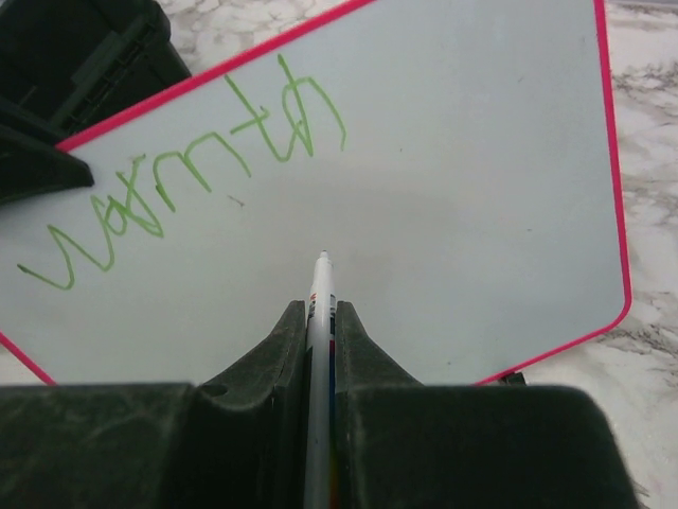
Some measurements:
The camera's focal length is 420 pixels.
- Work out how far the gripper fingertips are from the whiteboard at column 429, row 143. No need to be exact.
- roughly 15cm
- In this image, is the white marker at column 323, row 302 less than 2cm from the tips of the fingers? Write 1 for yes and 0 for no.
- 1
